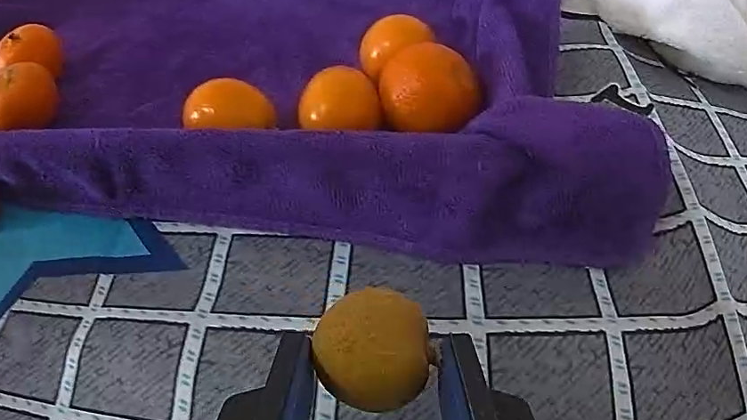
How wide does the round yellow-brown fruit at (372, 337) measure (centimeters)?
About 2.4 cm

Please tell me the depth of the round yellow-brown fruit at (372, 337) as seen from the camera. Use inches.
About 4.4 in

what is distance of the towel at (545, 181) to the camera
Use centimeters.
About 16.2 cm

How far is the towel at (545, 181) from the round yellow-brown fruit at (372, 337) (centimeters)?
About 8.2 cm

